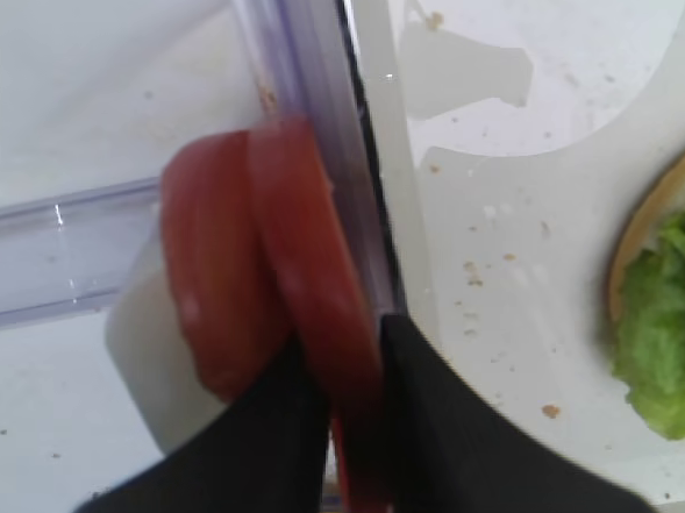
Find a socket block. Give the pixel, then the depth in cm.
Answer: I can't see the socket block here.
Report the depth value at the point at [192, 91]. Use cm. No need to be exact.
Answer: 13 cm.
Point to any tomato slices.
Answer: [311, 308]
